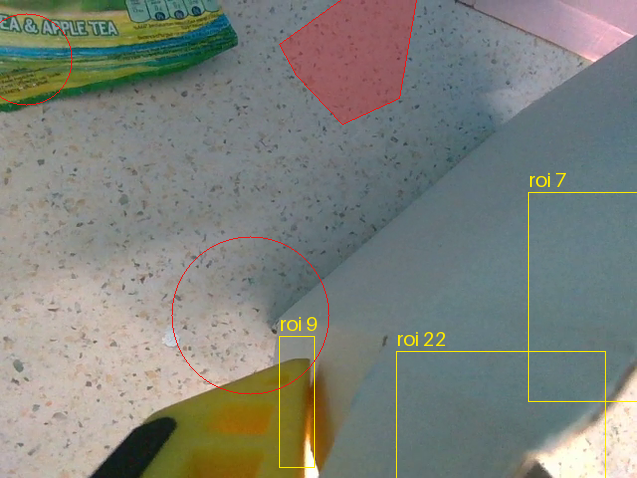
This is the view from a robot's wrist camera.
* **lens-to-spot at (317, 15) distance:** 22.6 centimeters.
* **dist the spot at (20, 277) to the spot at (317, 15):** 20.6 centimeters.
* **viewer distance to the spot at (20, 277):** 17.1 centimeters.
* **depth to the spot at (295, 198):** 21.3 centimeters.
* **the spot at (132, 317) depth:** 18.4 centimeters.
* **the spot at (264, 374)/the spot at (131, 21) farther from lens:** The spot at (131, 21).
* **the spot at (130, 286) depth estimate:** 18.4 centimeters.
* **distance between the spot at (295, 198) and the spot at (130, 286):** 9.3 centimeters.
